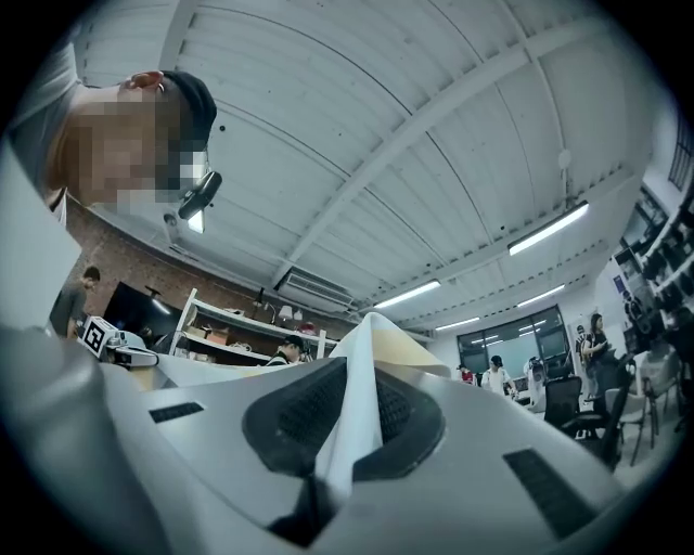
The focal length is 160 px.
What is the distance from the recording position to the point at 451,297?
3.504 m

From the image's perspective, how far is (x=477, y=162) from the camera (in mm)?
1131

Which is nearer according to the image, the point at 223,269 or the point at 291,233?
the point at 291,233

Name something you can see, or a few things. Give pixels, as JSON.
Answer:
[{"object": "cloth", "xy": [352, 418]}]

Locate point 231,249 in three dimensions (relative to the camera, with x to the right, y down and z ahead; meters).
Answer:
(-2.002, -0.459, 2.512)

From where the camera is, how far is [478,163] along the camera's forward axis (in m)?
1.137

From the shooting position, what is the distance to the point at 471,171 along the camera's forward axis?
4.037 ft

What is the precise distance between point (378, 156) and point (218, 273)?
3.049 metres

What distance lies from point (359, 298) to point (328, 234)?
1997 millimetres

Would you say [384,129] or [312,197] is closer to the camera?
[384,129]

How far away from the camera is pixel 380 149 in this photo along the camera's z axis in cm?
114.0

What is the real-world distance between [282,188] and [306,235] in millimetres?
616

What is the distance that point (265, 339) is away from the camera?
2.650 meters

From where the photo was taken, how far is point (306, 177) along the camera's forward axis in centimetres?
148.9

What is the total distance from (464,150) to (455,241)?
125.8cm

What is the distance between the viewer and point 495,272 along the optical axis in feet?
8.338

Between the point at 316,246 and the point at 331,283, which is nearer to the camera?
the point at 316,246

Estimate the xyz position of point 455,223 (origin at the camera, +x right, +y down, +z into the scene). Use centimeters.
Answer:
(138.4, -66.0, 179.6)
